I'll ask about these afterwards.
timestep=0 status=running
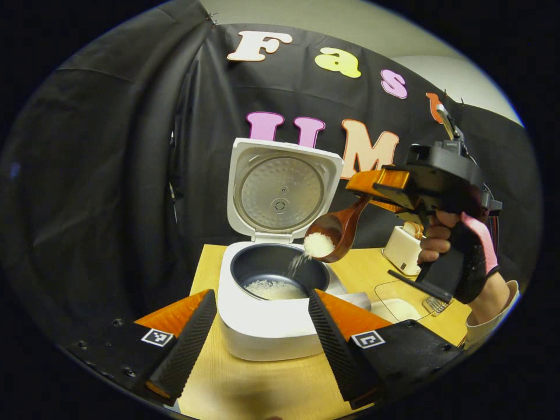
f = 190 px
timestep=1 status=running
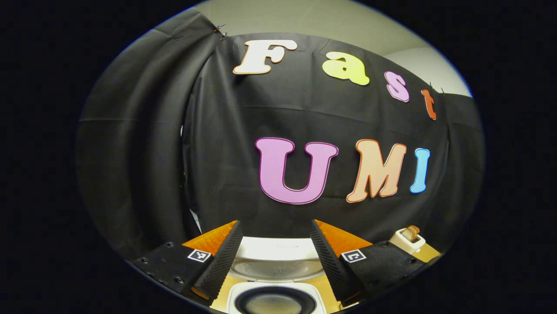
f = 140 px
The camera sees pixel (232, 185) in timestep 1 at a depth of 478 millimetres.
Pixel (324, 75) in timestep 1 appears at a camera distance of 447 millimetres.
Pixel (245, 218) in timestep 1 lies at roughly 495 millimetres from the camera.
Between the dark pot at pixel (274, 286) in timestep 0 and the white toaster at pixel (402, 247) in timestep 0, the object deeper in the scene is the white toaster.
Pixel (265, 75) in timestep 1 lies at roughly 461 millimetres from the camera.
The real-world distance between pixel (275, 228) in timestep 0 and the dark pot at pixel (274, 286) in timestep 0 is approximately 164 millimetres.
